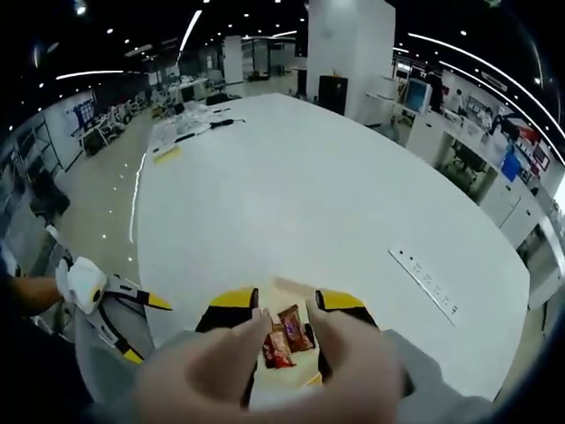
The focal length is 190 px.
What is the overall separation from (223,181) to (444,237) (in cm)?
72.2

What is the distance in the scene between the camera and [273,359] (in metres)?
0.24

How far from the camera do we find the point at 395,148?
79.3 cm

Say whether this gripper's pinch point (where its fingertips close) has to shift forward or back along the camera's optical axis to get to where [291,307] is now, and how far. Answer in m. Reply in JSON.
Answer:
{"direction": "forward", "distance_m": 0.180}

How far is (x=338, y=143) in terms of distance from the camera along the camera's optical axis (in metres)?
0.78

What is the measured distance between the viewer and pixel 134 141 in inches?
116.77

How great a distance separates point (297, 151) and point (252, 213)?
0.35 meters

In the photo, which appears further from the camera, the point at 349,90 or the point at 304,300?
the point at 349,90

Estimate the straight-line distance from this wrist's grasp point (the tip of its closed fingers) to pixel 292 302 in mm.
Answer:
229

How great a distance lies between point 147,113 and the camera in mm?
4122

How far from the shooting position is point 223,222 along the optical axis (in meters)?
0.47

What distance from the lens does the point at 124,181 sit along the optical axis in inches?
82.29

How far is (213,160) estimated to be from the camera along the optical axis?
26.49 inches

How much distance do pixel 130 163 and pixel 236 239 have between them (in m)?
3.40

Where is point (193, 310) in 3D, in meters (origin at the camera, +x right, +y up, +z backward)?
(-0.184, -0.192, -0.309)

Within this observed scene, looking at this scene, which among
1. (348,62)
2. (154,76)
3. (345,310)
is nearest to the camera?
(345,310)

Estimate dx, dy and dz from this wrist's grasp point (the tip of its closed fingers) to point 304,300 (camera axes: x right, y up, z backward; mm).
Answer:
(21, -108, -201)

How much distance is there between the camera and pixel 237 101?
134.3 cm

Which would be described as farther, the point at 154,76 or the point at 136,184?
the point at 154,76

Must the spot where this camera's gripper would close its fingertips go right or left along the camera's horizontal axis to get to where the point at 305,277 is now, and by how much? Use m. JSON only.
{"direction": "right", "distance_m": 0.026}

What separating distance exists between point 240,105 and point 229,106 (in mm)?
93

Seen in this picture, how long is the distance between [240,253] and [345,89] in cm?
269.9

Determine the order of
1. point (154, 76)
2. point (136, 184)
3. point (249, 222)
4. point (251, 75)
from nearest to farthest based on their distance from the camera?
point (249, 222) → point (136, 184) → point (154, 76) → point (251, 75)

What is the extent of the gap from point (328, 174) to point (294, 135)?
323 mm

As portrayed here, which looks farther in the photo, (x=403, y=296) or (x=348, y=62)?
(x=348, y=62)

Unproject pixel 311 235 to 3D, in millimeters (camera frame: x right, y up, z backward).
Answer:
(58, -52, -444)

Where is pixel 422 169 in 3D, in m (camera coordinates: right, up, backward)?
(0.611, 0.199, -0.683)
